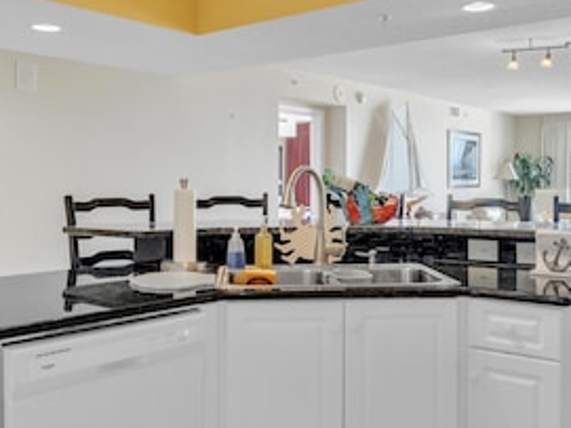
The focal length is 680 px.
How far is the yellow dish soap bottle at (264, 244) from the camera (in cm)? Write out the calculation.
Edges: (264, 224), (264, 268)
True span ~ 16.0 cm
Span in the image = 268 - 224 = 44 px
Depth = focal length * true span / span in the image = 680 * 16.0 / 44 = 247.3 cm
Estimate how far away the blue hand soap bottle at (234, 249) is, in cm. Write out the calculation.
Edges: (236, 228), (236, 270)
True span ~ 14.6 cm
Span in the image = 270 - 228 = 42 px
Depth = focal length * true span / span in the image = 680 * 14.6 / 42 = 236.4 cm
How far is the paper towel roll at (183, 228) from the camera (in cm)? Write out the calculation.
Edges: (185, 178), (184, 267)
True span ~ 32.5 cm
Span in the image = sqrt((185 - 184)**2 + (267 - 178)**2) = 89 px
Depth = focal length * true span / span in the image = 680 * 32.5 / 89 = 248.3 cm
